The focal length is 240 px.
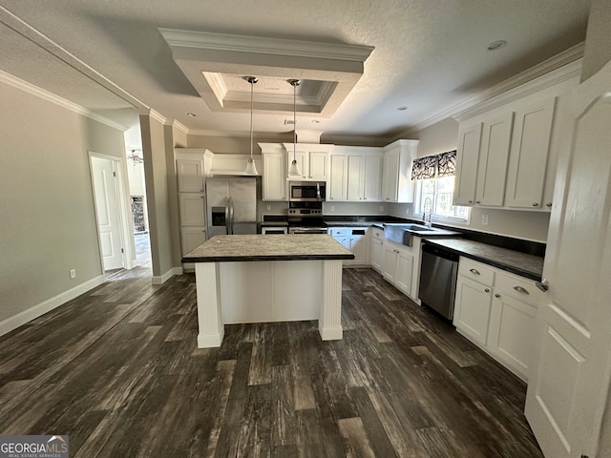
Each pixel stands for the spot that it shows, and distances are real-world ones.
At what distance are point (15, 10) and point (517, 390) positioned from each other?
4605 mm

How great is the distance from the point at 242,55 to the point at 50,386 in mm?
3043

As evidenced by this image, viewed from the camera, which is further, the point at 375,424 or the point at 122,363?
the point at 122,363

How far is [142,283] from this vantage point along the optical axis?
4102mm

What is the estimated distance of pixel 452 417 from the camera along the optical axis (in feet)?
5.45

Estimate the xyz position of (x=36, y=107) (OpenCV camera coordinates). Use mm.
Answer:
(-3252, -1473, 2947)

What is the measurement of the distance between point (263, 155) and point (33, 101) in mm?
3015

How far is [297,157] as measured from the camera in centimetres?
475

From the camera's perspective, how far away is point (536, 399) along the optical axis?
1532 millimetres

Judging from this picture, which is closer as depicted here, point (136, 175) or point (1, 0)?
point (1, 0)

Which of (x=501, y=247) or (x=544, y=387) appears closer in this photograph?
(x=544, y=387)

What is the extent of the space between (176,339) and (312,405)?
1612 millimetres

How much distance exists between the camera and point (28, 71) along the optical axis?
2.51 metres

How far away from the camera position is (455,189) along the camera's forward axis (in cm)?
302

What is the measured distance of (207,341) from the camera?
240 cm

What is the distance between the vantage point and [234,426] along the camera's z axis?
159cm

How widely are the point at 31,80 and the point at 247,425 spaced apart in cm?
414

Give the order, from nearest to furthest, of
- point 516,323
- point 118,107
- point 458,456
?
point 458,456
point 516,323
point 118,107

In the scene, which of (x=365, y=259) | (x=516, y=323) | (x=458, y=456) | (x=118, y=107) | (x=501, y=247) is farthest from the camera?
(x=365, y=259)

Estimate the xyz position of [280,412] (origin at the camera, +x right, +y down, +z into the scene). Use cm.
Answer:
(-18, 128, 169)

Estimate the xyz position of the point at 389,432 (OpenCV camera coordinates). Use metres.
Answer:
(0.54, 1.29, 1.55)

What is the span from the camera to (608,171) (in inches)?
41.9

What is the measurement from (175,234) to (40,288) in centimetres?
186
